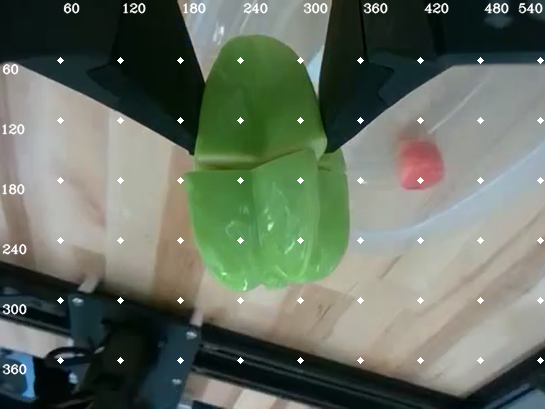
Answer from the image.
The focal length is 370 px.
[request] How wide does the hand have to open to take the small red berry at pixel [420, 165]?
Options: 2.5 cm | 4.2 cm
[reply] 2.5 cm
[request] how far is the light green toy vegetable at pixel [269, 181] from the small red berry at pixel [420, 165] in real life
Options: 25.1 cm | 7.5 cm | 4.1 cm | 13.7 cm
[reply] 13.7 cm
